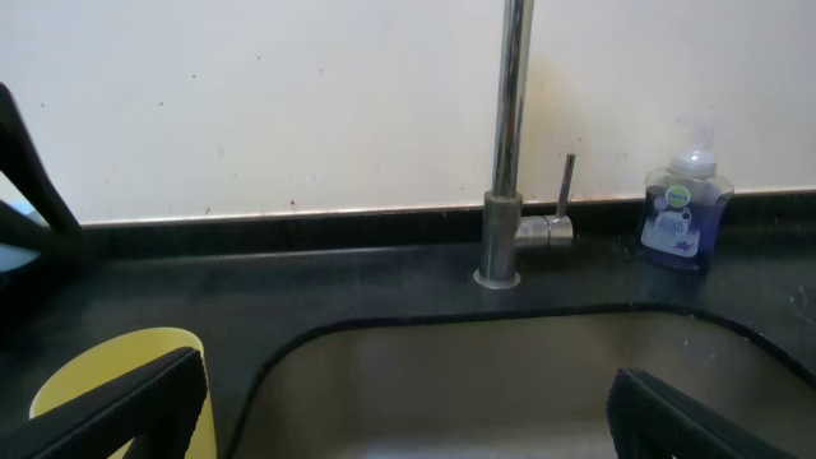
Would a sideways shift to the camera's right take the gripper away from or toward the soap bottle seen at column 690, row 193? toward
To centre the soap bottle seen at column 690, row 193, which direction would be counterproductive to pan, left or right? left
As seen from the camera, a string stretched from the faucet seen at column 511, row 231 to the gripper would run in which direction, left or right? left
